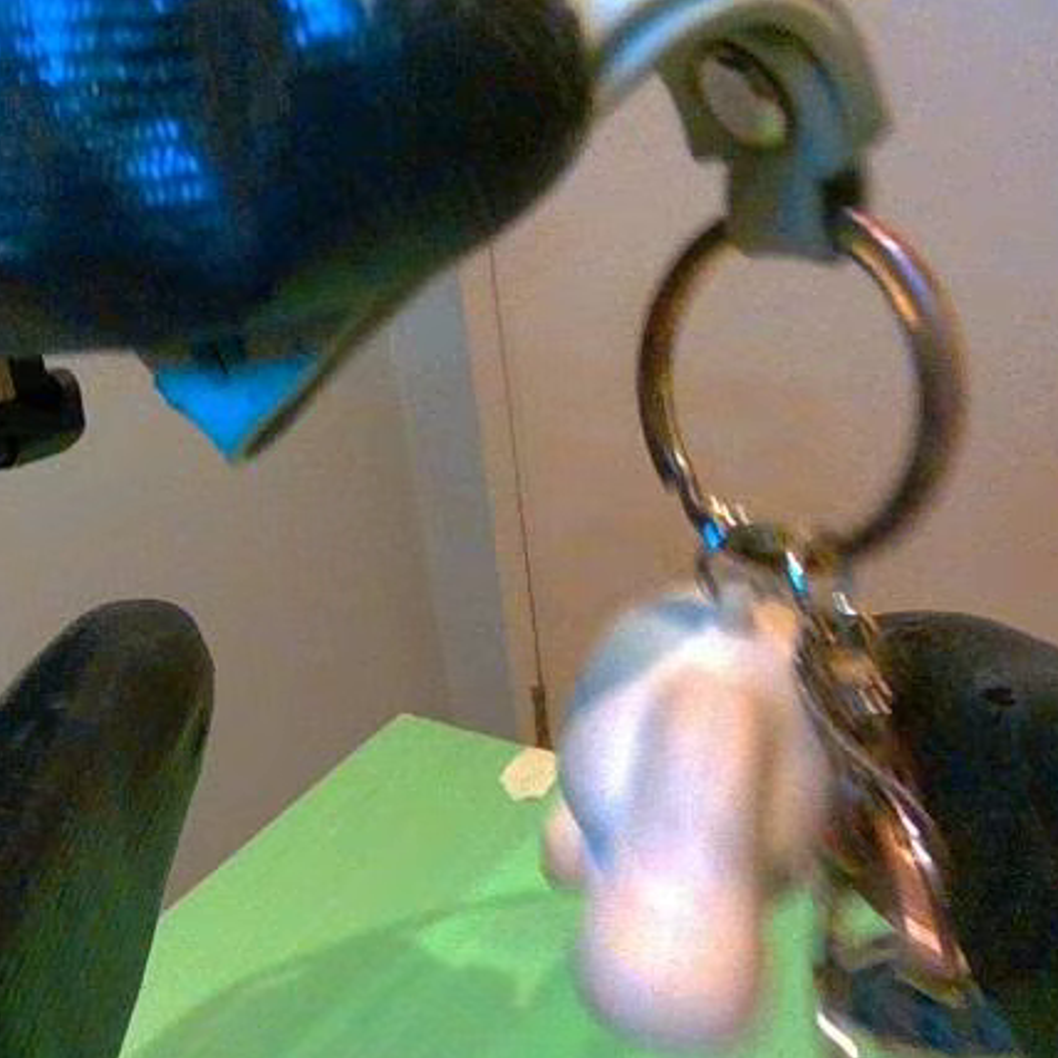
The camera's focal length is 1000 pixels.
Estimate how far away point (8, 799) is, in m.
0.066
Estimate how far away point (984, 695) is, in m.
0.078
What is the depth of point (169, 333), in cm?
6.5
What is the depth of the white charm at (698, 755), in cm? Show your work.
True size ≈ 4.3 cm
Opposite edges: (629, 1032), (740, 588)
Apparent size = √((740 - 629)² + (1032 - 588)²) = 458 px
Depth = focal length · true size / apparent size = 1000 · 4.3 / 458 = 9.4 cm
